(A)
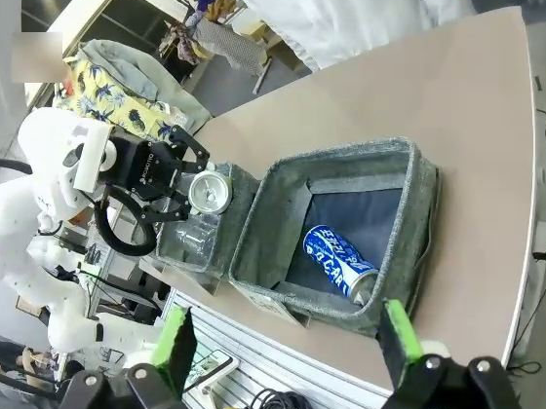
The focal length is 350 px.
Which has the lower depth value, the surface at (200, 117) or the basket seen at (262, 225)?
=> basket seen at (262, 225)
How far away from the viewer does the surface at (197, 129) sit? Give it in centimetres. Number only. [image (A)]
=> 133.0
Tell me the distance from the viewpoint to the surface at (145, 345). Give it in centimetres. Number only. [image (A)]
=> 100.4
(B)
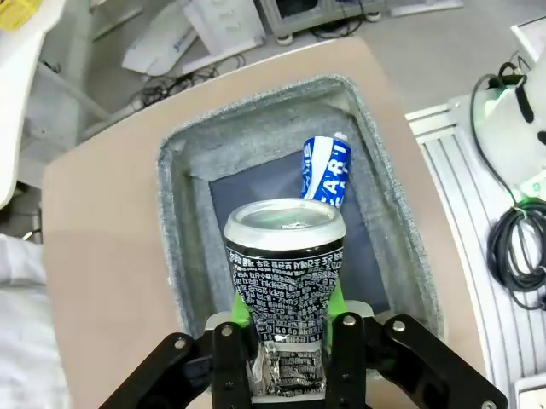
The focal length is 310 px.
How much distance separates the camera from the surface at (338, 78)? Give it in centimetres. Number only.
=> 30.5
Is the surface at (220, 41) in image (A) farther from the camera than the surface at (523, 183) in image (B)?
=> yes
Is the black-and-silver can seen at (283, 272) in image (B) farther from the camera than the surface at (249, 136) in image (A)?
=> no
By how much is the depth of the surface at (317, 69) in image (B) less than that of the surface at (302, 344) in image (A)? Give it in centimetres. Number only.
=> 9.8
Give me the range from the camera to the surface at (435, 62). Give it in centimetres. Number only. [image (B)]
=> 111.3
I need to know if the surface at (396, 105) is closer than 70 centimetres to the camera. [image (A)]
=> yes
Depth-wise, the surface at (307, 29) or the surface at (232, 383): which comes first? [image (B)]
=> surface at (232, 383)
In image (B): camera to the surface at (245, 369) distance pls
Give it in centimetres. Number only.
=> 8.8
